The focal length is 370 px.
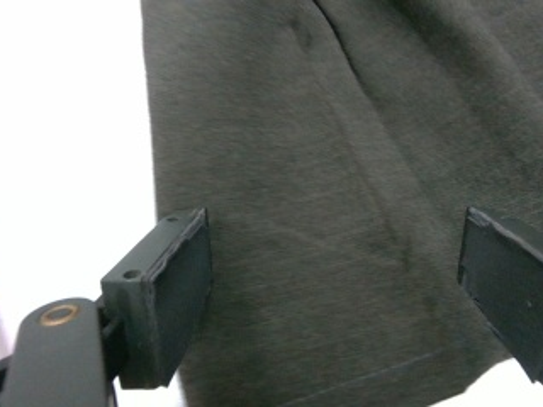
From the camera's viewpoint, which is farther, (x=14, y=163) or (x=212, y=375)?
(x=14, y=163)

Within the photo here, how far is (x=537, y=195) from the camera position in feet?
0.372

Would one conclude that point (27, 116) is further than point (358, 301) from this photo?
Yes

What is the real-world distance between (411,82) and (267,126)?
57 millimetres

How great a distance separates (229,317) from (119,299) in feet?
0.144

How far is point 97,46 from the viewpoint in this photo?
159mm

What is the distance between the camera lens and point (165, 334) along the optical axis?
0.237 feet

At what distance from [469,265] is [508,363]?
4.0 cm

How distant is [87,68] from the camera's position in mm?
156

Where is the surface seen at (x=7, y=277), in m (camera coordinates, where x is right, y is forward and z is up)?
(-0.089, 0.133, -0.025)

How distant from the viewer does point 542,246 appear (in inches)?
2.68

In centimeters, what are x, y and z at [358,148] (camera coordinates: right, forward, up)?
(3.0, 12.2, 1.9)

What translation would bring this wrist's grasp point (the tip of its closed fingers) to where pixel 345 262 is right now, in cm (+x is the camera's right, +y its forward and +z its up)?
(0.2, 0.0, -1.2)

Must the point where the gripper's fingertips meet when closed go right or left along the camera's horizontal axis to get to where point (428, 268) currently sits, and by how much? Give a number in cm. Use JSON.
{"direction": "right", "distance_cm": 2.7}

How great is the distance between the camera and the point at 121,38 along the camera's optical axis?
160 mm

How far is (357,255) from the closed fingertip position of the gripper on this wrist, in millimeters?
11

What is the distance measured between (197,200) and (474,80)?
0.105 meters

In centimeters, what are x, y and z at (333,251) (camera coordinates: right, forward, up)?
(1.9, 11.2, -1.5)

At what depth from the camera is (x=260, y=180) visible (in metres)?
0.118

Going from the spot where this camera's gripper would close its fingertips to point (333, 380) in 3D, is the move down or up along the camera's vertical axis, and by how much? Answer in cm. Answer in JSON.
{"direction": "down", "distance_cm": 4.3}

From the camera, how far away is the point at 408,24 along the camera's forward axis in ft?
0.459

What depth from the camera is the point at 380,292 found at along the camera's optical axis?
0.108 meters

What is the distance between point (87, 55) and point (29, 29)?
0.028 metres

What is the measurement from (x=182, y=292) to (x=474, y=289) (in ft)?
0.233
